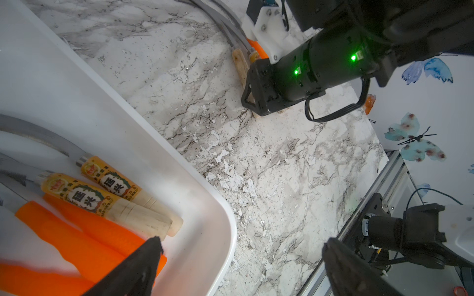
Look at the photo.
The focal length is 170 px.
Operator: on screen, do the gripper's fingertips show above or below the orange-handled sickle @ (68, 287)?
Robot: above
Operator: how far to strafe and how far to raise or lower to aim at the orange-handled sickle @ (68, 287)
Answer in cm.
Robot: 16.9 cm left / 9.9 cm down
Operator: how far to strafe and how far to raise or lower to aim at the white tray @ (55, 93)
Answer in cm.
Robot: 22.3 cm left / 5.5 cm up
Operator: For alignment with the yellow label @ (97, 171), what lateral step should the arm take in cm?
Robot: 15.9 cm left
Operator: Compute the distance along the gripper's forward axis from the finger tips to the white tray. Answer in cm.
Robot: 14.7 cm
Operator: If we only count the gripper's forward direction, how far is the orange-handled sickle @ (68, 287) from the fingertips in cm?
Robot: 2.7 cm
